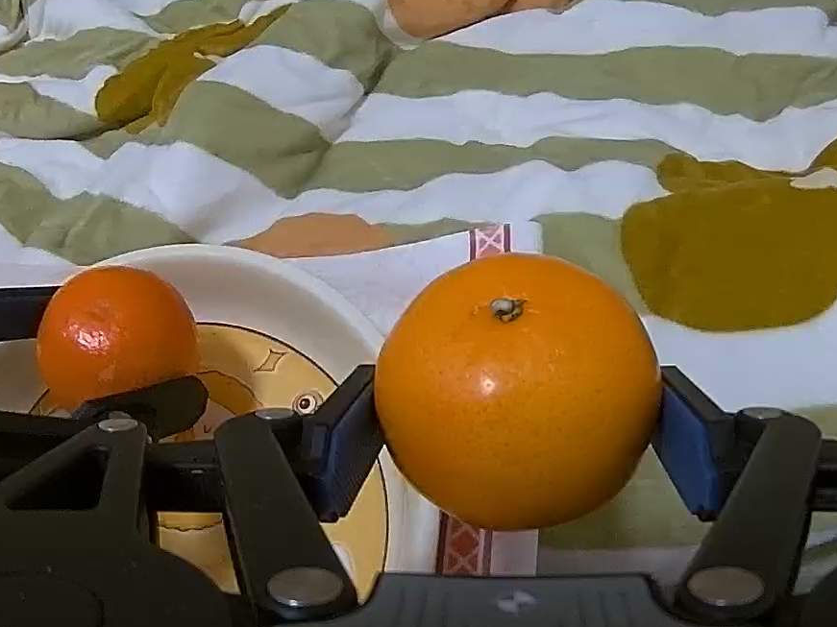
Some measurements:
[request] How far should the jaws open to grab the larger orange located at <515, 379>?
1) 1.9 inches
2) 1.0 inches
[reply] 1
[request] For this image, determine the depth of the cream plate.
1) 43.3 inches
2) 20.8 inches
3) 10.0 inches
[reply] 3
[request] Give me the range from the camera to the big orange located at <115, 331>.
1) 4.8 inches
2) 21.2 inches
3) 12.9 inches
4) 7.9 inches
[reply] 4
